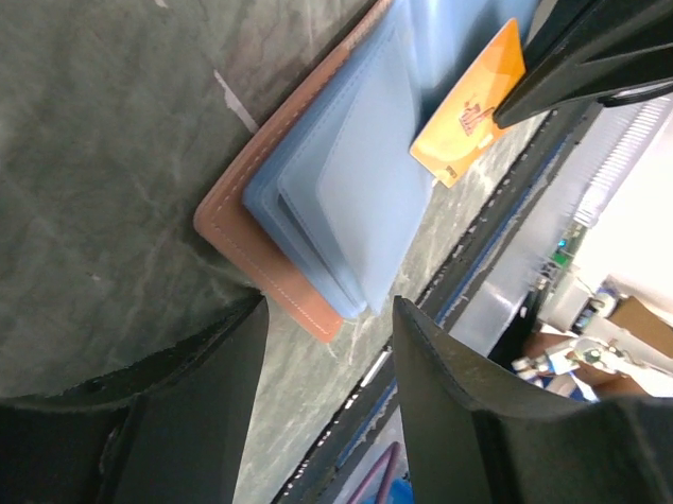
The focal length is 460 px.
Input: What's the lateral misalignment of the orange-gold credit card relative to the jaws? Tell me briefly.
Output: Approximately 0.053 m right.
Input: If we only count the gripper's forward direction, how far is the orange-gold credit card from the fingertips? Tell me briefly.
Output: Close to 0.074 m.
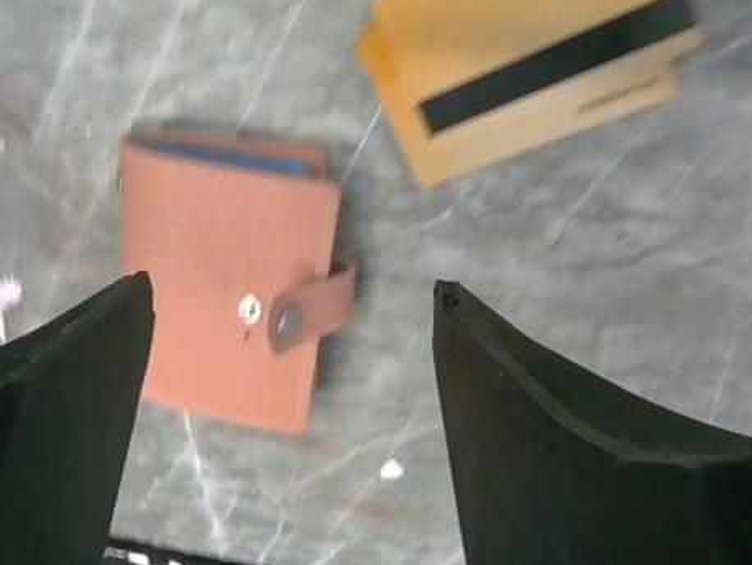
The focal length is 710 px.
Input: What's the lateral misalignment of the card holder near (227, 197) relative to the jaws? Tell me briefly.
Output: Approximately 0.024 m left.
Input: If we only count the gripper's forward direction, how far is the card holder near (227, 197) from the fingertips? Tell me briefly.
Output: Close to 0.074 m.
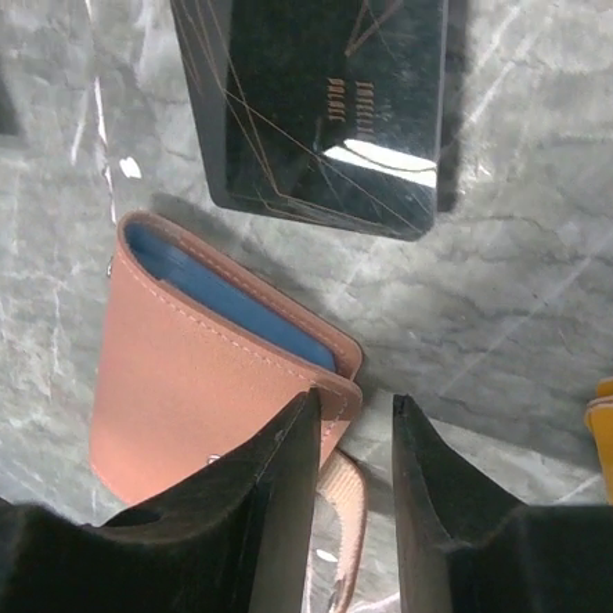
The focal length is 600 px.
Input: What's the lateral misalignment of the card holder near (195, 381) relative to the jaws? Tell me briefly.
Output: Approximately 0.044 m left.
Input: If we only count the gripper's forward direction, how far is the card holder from the fingertips? Tell me briefly.
Output: Close to 0.014 m.
